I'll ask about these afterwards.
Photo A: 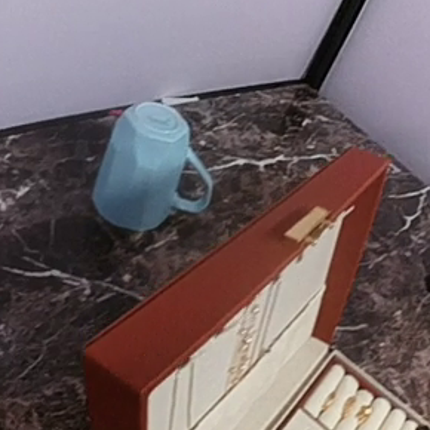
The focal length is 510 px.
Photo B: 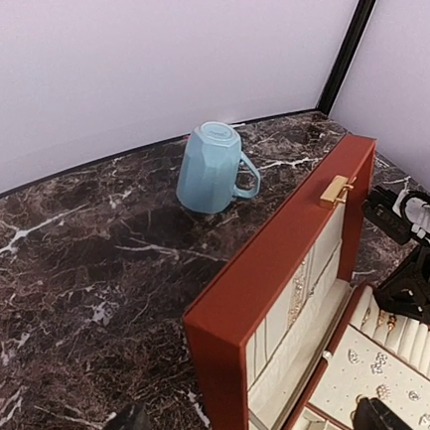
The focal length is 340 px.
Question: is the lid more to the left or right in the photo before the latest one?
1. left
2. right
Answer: 1. left

